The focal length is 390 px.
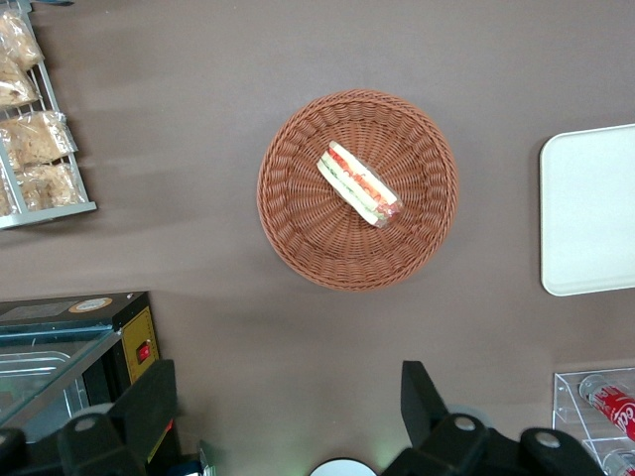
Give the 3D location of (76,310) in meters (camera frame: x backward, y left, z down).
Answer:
(-0.570, 0.363, 0.101)

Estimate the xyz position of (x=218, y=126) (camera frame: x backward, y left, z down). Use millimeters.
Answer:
(-592, 156, -180)

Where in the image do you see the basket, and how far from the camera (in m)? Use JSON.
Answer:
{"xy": [299, 213], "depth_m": 0.609}

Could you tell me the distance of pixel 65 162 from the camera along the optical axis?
58.0 cm

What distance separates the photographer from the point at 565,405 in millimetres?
685

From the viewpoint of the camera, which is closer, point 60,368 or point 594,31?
point 60,368

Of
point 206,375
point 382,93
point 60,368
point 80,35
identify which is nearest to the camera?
point 60,368

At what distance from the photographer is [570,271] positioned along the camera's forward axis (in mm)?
634

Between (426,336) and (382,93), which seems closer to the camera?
(382,93)

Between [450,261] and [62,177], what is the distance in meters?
0.615

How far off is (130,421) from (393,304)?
0.569m

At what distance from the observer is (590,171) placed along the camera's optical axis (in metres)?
0.600

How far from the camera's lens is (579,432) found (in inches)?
27.37

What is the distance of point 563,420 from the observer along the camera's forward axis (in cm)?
69.1

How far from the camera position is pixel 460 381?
679 millimetres

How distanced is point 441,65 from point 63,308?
0.681 meters

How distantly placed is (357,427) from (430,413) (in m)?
0.655

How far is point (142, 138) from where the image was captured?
0.596 meters
